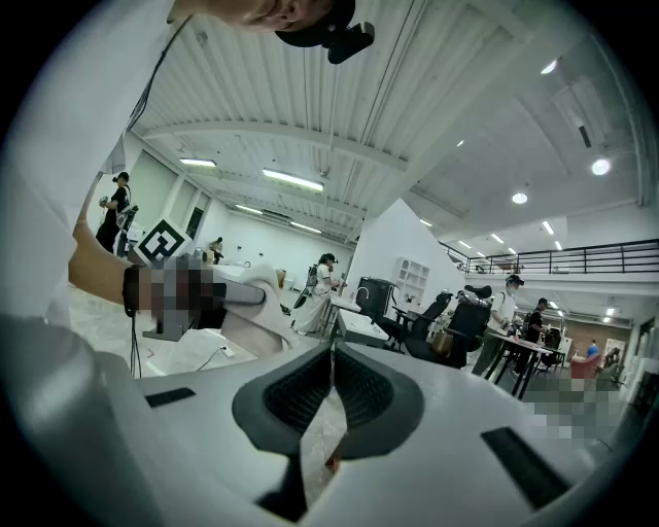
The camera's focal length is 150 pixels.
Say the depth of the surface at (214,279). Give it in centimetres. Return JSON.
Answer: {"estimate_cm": 19.3}
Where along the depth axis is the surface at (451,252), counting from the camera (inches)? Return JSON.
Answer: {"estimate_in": 255.6}
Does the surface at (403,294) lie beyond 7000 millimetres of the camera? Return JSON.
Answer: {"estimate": false}
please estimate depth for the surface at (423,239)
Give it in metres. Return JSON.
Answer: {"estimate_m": 4.515}
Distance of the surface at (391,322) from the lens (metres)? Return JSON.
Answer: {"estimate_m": 2.075}
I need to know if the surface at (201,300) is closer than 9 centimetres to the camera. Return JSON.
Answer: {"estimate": false}
